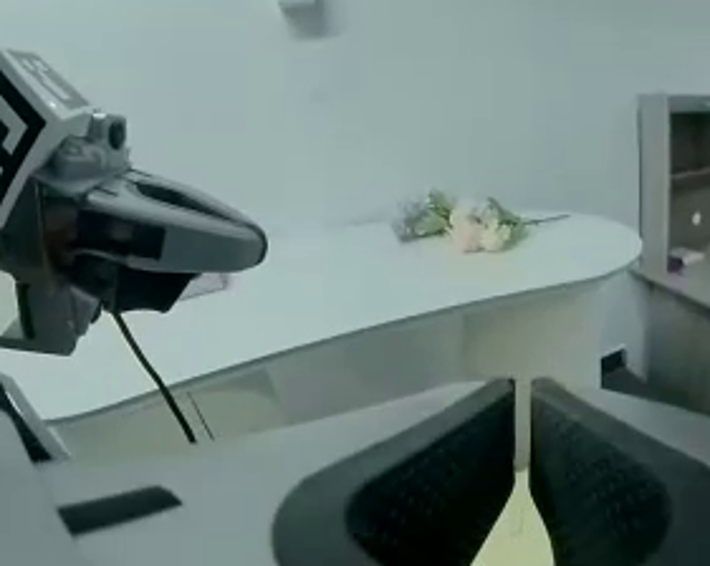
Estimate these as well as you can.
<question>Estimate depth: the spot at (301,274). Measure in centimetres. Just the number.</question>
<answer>74.2</answer>
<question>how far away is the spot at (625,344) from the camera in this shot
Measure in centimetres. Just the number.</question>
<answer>124.3</answer>
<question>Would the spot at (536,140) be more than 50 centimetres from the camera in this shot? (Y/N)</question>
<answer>Y.</answer>
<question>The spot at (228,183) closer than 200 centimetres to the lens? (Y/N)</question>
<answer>Y.</answer>
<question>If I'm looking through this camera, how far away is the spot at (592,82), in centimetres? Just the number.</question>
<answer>89.4</answer>
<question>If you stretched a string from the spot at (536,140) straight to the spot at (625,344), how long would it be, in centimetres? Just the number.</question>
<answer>90.6</answer>
